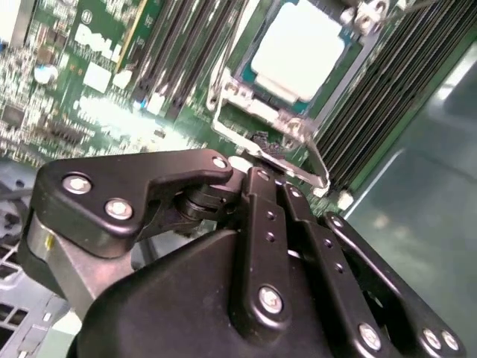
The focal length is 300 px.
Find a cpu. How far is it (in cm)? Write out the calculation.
Pixel: (298, 54)
Edges: (266, 32), (329, 74)
Size in the image = √((329 - 266)² + (74 - 32)²) = 76 px
Actual size ≈ 4.3 cm
Distance = focal length · actual size / size in the image = 300 · 4.3 / 76 = 17.0 cm
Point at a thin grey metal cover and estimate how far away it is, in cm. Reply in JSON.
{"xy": [218, 112], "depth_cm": 18.1}
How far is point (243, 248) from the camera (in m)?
0.08
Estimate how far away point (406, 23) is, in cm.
17.0
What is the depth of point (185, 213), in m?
0.11
